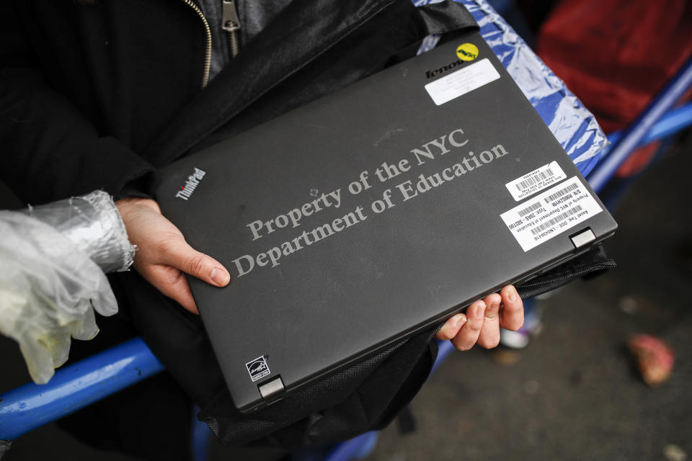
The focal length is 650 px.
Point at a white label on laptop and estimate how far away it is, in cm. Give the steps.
Location: (551, 213)
Opposite edges: (511, 231), (591, 195)
Span in pixels = sqrt((591 - 511)^2 + (231 - 195)^2) = 88 px
Physical span: about 7.4 cm
Distance = focal length * physical span / span in pixels = 650 * 7.4 / 88 = 54.7 cm
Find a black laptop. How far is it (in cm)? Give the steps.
Location: (375, 217)
Opposite edges: (195, 296), (552, 137)
Span in pixels = sqrt((552 - 195)^2 + (296 - 137)^2) = 391 px
Physical span: about 33.5 cm
Distance = focal length * physical span / span in pixels = 650 * 33.5 / 391 = 55.7 cm
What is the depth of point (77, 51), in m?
0.61
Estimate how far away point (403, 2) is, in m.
0.61
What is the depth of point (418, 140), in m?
0.58
